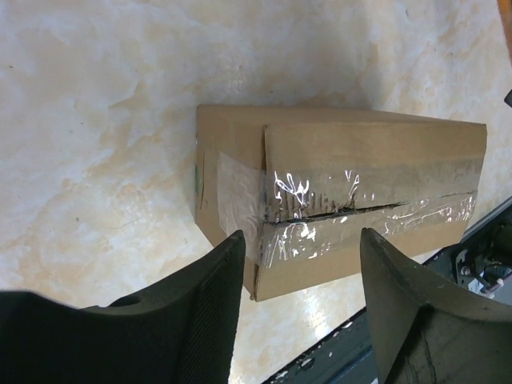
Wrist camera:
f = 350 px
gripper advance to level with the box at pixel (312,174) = 39 millimeters.
